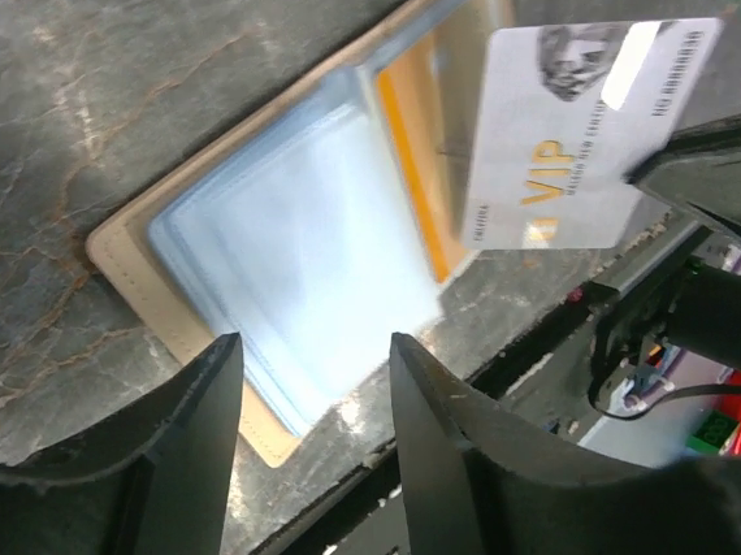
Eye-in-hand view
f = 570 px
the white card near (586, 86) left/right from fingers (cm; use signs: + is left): -7.2
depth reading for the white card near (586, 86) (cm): 14.8
